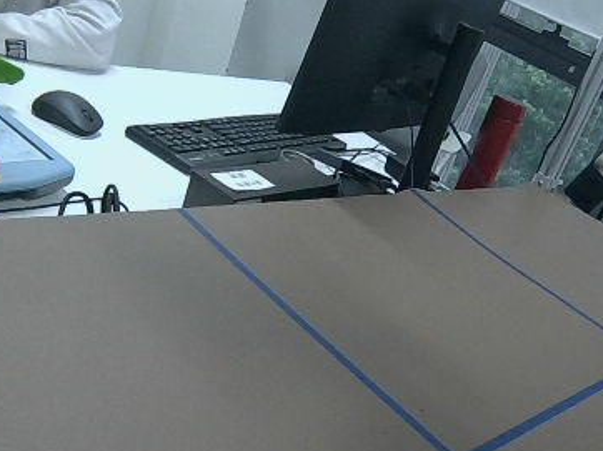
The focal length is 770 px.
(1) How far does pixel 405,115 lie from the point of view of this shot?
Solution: Its depth is about 49.4 in.
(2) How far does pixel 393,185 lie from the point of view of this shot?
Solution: Its depth is about 51.7 in.
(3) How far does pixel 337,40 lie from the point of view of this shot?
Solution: Its depth is about 39.9 in.
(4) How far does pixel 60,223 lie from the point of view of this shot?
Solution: Its depth is about 28.5 in.
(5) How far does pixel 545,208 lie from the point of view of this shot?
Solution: Its depth is about 50.1 in.
